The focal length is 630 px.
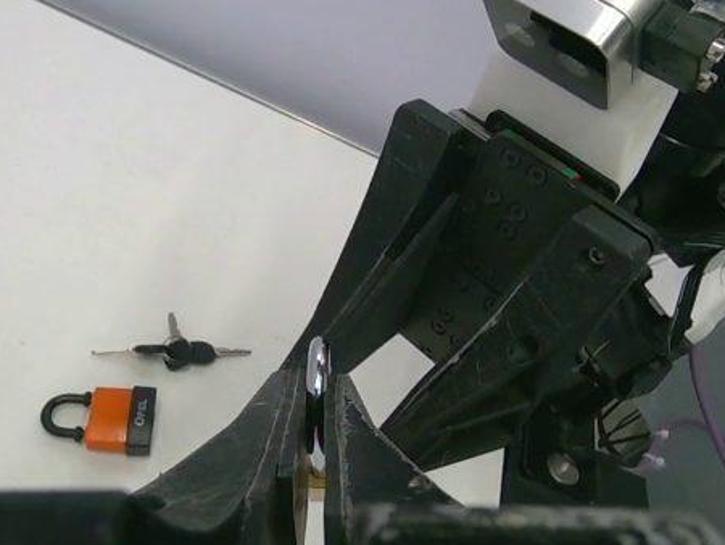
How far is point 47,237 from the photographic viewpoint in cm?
50.1

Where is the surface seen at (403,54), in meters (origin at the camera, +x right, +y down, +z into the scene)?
(0.045, -0.240, 0.714)

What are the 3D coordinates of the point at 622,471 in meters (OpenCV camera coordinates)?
(0.233, 0.179, 0.562)

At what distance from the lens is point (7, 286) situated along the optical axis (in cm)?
45.9

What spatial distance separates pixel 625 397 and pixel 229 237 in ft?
1.19

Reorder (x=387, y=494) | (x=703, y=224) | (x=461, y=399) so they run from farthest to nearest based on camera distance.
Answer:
(x=703, y=224)
(x=461, y=399)
(x=387, y=494)

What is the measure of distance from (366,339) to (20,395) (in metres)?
0.30

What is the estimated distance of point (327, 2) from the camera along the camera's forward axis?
694 millimetres

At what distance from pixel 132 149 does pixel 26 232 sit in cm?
14.7

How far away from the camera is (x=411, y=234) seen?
214 mm

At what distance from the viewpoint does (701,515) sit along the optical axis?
1.863 feet

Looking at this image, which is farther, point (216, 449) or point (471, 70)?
point (471, 70)

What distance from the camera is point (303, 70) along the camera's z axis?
75.4cm

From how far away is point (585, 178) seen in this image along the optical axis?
201 mm

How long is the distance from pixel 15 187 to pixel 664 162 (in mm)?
495

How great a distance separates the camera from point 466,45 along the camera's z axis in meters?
0.69

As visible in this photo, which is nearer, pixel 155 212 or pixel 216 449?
pixel 216 449

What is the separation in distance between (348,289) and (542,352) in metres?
0.07

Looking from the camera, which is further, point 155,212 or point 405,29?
point 405,29

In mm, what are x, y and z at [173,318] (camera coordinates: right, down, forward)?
(-150, 37, 493)

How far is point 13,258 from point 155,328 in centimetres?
12.2

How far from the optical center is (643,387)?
0.50 metres

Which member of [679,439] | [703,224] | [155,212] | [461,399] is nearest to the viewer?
[461,399]
